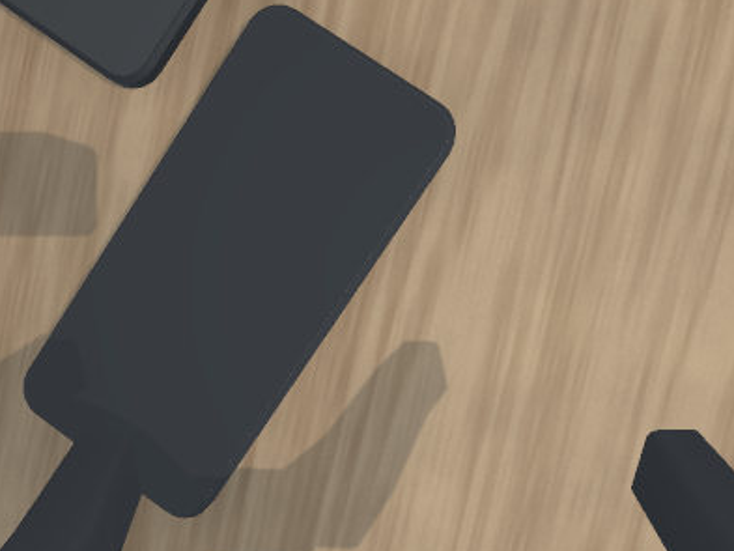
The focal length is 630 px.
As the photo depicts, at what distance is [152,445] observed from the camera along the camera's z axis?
182 mm

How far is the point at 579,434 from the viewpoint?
7.09 inches

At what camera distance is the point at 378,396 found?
0.607 ft

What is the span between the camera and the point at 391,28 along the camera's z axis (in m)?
0.185

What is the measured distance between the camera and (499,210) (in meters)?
0.182

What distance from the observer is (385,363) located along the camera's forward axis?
185 mm

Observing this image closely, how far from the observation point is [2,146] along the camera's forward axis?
0.196m

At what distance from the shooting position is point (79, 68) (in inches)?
7.62

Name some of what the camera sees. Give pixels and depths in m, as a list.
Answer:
- phone (239, 254): 0.180 m
